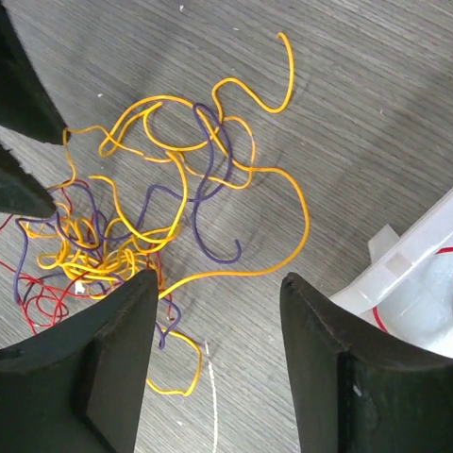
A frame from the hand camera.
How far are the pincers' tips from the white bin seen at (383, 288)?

approximately 6.0 centimetres

